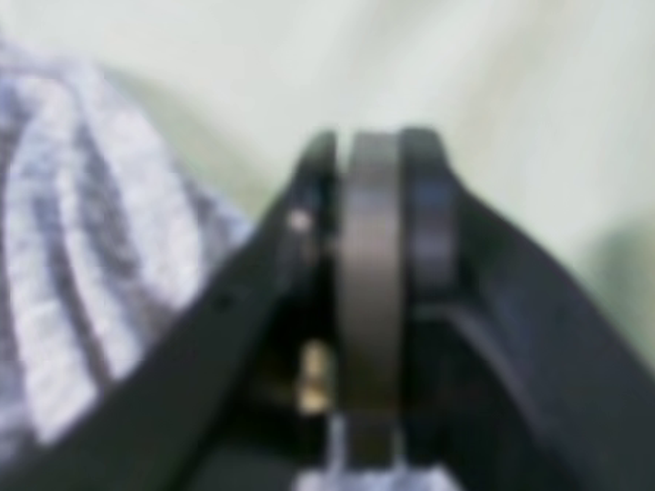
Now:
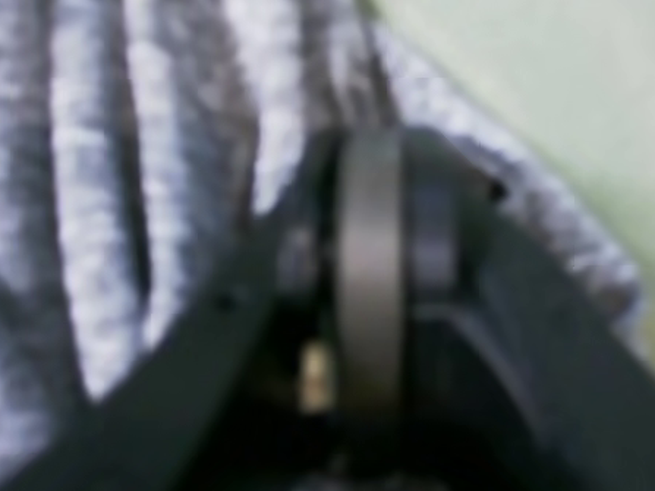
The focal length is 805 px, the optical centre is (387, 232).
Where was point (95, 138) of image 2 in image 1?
[60, 332]
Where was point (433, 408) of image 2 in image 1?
on the gripper
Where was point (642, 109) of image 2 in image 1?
hidden
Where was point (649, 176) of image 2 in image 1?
hidden
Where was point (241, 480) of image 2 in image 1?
on the gripper
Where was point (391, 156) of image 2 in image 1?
on the gripper
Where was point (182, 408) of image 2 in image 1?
on the gripper
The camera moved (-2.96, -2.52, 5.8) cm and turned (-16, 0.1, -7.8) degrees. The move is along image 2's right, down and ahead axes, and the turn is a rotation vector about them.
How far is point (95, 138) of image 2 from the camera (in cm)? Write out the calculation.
In image 1: (60, 332)
Lens distortion: small
Corrected for the turn = (60, 332) rotated by (16, -0.1, 7.8) degrees = (59, 60)
Parallax in y = 60 - 138 = -78 px
Pixels from centre = 60 - 232 = -172 px
Depth = (focal length × move down - pixels from centre × move ahead) / parallax = (805 × (-2.52) - (-172) × 5.8) / (-78) = (-2028.6 - (-997.6)) / (-78) = -1031 / (-78) = 13.2 cm
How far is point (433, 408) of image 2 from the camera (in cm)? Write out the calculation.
In image 1: it moves with the camera, so can't triangulate
Depth ≈ 9.4 cm
